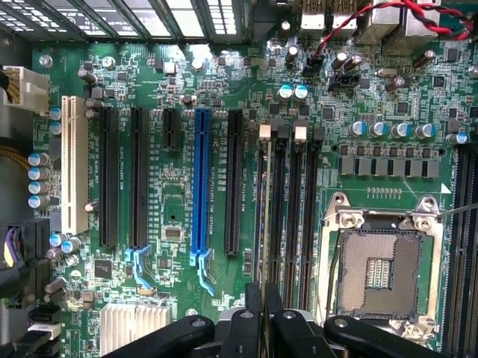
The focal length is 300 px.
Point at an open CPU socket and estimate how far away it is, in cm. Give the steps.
Position in the image: (377, 272)
Opposite edges: (320, 259), (439, 268)
Span in pixels = sqrt((439 - 320)^2 + (268 - 259)^2) = 119 px
Actual span ≈ 7.7 cm
Depth = focal length * actual span / span in pixels = 300 * 7.7 / 119 = 19.4 cm
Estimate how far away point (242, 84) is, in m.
0.187
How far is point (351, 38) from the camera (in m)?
0.181
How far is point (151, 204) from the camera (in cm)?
19.5
